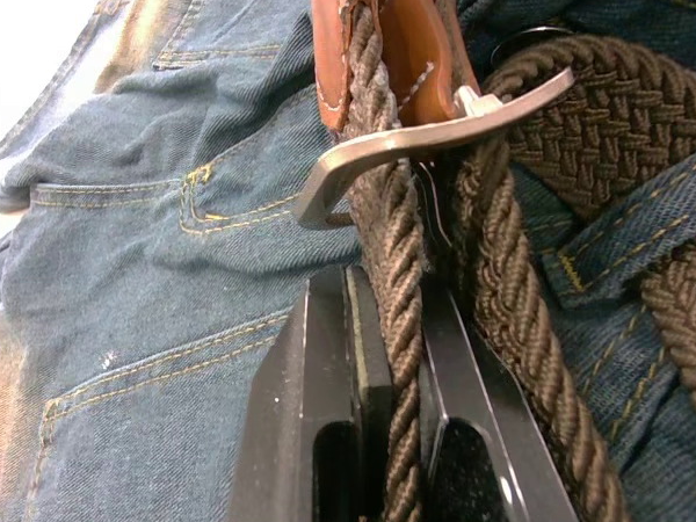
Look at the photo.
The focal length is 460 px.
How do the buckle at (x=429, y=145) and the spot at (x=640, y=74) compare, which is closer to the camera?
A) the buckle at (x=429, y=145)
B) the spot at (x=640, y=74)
A
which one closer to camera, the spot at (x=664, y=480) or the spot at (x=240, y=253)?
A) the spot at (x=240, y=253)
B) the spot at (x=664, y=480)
B
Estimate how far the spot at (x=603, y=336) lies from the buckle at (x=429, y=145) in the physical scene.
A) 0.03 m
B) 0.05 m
B
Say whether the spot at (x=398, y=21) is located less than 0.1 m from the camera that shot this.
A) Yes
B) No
A
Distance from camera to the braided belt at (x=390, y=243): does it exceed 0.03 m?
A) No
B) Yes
B
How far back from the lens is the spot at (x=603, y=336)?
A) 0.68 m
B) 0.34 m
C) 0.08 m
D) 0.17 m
C
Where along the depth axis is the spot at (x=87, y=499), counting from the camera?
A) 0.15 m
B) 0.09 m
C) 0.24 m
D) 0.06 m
A
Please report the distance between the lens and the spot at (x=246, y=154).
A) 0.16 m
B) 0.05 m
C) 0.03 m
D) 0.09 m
A
